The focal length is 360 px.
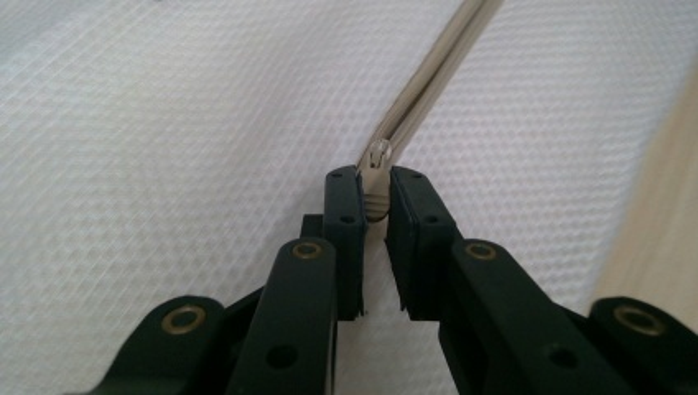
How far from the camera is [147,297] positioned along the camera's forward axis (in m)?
0.110

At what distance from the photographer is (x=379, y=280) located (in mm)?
117

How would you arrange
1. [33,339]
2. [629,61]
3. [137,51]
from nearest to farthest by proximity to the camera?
1. [33,339]
2. [137,51]
3. [629,61]

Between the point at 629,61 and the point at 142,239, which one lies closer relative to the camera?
the point at 142,239

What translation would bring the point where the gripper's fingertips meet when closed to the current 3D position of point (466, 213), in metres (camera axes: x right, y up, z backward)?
(0.032, -0.003, -0.014)

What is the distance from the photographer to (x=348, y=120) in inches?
5.06

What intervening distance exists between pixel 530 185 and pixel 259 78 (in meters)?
0.106

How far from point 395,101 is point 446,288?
0.080 meters

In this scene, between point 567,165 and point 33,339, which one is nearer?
point 33,339

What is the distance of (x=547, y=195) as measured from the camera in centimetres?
13.1

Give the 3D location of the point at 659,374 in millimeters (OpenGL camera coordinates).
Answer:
(42, -24, -48)

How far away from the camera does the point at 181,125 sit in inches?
4.78

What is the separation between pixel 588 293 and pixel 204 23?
0.552ft

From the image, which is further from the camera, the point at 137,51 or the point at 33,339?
the point at 137,51

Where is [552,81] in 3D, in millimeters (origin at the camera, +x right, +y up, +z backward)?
(80, 46, -141)

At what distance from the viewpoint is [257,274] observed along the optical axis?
114mm

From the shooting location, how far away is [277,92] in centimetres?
12.8

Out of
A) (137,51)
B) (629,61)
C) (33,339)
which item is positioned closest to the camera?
(33,339)

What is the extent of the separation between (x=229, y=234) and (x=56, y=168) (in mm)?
59

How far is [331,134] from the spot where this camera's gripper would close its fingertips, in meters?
0.033

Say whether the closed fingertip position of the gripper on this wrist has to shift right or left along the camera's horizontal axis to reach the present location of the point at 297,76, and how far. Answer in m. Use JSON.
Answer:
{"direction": "left", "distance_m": 0.029}

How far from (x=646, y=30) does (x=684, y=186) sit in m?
0.067

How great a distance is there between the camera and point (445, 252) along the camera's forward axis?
75 mm

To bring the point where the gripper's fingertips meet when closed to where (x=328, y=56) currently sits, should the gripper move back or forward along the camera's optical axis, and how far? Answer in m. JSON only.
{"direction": "forward", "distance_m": 0.021}

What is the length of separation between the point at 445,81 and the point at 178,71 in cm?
9.7

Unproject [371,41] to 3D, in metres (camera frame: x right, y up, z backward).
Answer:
(0.008, 0.059, -0.136)

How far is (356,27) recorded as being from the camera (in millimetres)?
136
